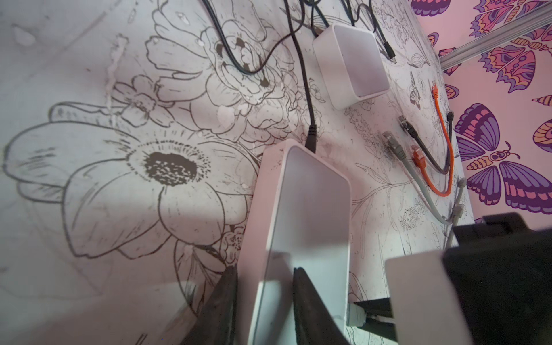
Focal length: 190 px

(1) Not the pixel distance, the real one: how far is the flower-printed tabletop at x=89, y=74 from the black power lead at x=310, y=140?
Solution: Approx. 0.128 m.
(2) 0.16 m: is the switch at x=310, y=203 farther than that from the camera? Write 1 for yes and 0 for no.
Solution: 0
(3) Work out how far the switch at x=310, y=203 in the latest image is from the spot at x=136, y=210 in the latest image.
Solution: Approx. 0.084 m.
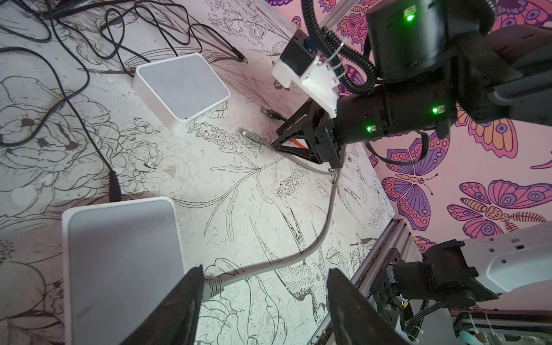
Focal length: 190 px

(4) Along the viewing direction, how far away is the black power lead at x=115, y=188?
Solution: Approx. 0.154 m.
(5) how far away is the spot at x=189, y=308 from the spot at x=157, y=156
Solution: Approx. 0.158 m.
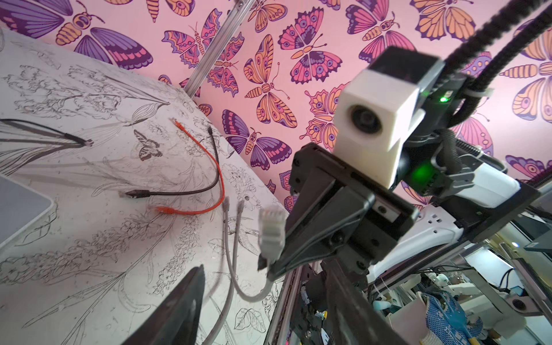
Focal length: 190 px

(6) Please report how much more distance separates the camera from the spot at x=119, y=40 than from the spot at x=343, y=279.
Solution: Approx. 0.445 m.
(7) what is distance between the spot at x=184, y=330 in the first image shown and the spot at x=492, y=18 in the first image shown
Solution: Approx. 0.957 m.
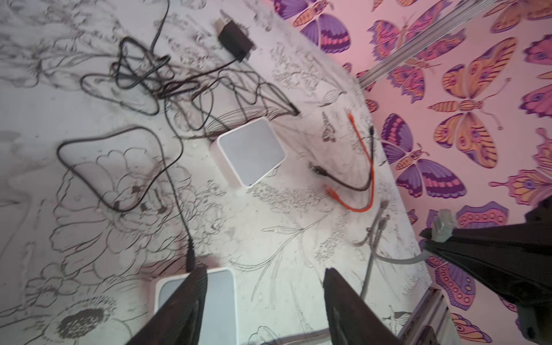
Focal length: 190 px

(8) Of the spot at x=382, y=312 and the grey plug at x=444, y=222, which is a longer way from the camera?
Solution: The spot at x=382, y=312.
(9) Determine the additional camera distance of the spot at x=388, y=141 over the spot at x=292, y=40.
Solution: Approx. 0.231 m.
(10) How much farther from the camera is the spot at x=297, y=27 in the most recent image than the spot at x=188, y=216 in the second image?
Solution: 0.355 m.
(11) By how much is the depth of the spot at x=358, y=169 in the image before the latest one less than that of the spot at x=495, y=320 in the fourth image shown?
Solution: 0.354 m.
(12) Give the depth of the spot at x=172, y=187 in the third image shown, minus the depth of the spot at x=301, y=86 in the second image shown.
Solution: 0.177 m.
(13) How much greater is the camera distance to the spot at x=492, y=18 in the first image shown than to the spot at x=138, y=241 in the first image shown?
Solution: Approx. 0.476 m.
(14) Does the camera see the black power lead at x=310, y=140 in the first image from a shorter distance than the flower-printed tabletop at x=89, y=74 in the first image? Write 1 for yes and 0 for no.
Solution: 0
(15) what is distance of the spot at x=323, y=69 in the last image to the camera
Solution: Approx. 0.584 m.
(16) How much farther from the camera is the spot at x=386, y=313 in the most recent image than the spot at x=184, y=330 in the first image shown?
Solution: 0.288 m.
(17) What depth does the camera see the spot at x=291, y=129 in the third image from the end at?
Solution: Approx. 0.266 m.
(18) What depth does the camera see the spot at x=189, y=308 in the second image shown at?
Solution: Approx. 0.079 m.
